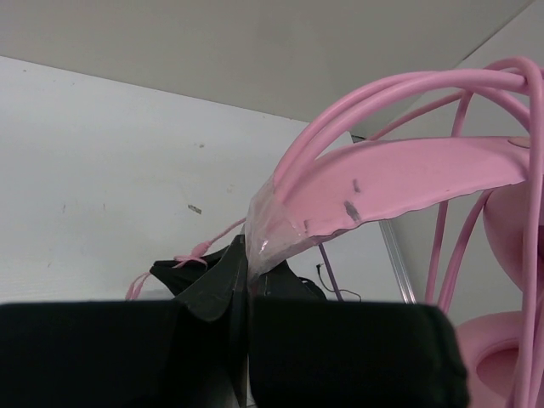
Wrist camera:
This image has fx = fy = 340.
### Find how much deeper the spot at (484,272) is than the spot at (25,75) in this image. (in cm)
16.6 cm

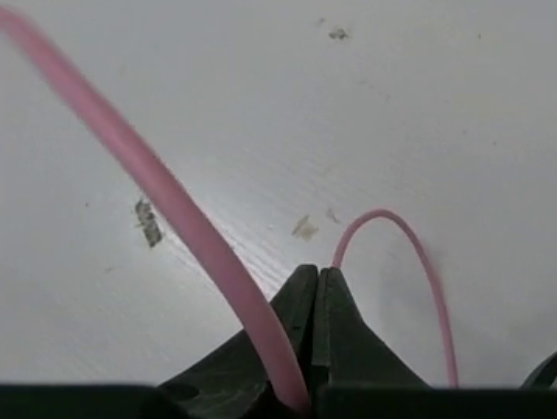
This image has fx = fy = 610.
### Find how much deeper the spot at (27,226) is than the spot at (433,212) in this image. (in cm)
6.5 cm

